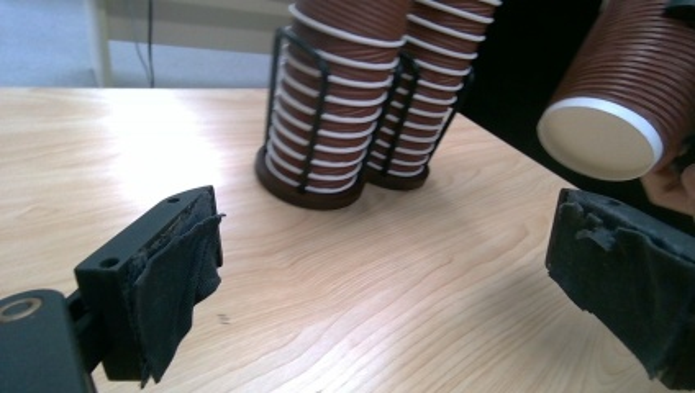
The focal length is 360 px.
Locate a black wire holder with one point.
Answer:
[299, 99]

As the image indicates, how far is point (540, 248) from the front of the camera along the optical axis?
363 millimetres

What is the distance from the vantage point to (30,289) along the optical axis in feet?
0.637

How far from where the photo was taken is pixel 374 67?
25.1cm

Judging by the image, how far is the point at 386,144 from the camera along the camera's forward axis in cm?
35.6

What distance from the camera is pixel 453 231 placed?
343 mm

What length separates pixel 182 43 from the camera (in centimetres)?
142.5

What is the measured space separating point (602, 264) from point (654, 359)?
19 millimetres

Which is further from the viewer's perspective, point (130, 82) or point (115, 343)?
point (130, 82)

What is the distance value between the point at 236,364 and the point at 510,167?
45.8 cm

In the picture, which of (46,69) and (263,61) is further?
(263,61)

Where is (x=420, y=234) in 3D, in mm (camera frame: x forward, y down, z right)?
(326, 35, 66)

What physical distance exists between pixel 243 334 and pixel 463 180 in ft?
1.060

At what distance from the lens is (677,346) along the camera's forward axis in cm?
6.2

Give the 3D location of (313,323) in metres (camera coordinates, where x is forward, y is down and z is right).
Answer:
(0.223, 0.079, -0.021)

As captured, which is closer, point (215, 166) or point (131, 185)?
point (131, 185)

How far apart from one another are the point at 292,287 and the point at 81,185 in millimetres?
174

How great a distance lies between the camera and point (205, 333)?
198 millimetres
